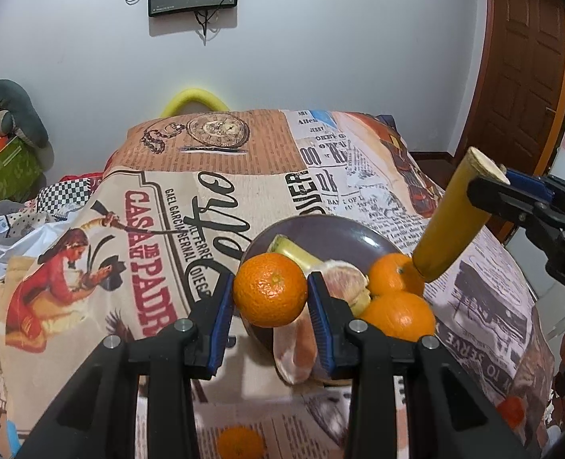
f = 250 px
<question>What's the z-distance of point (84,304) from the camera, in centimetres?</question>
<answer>17.9 cm</answer>
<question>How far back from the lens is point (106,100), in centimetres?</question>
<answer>85.0 cm</answer>
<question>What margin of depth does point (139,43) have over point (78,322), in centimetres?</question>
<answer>56.7 cm</answer>
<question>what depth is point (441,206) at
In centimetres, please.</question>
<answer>14.5 cm</answer>
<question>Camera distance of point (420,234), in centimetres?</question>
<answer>30.9 cm</answer>
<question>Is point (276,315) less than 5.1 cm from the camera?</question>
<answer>No</answer>
